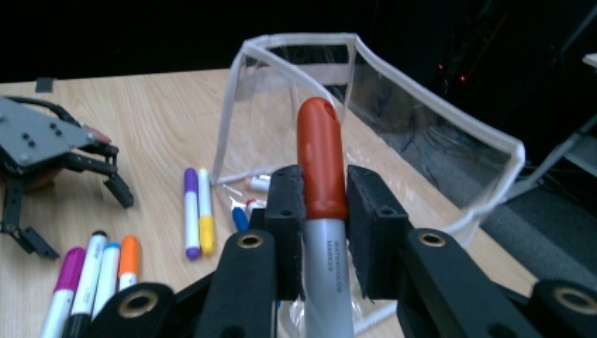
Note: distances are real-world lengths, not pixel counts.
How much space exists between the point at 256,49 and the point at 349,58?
5.94 inches

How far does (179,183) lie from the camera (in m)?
0.41

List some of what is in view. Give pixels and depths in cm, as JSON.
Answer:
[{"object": "red-capped marker", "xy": [321, 175], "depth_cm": 10.3}]

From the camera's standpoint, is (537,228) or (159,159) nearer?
(159,159)

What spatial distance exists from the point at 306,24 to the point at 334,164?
1.47 m

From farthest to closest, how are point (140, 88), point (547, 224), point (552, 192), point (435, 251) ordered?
point (552, 192) → point (547, 224) → point (140, 88) → point (435, 251)

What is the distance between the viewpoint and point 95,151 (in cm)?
33.8

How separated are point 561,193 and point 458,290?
2298 millimetres

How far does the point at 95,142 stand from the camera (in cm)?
32.8

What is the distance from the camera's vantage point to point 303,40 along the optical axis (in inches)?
14.29

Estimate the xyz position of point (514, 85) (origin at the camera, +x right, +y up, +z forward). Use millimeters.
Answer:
(1153, 451, 1608)

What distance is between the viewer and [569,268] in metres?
1.37

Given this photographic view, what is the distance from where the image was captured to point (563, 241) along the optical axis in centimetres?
149.6

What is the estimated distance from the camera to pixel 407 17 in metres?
1.50

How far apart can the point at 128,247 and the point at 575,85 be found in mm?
2078

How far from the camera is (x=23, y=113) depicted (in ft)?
0.84

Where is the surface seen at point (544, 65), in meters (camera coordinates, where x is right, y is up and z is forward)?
(1.187, 0.503, 1.458)

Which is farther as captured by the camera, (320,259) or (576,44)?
(576,44)
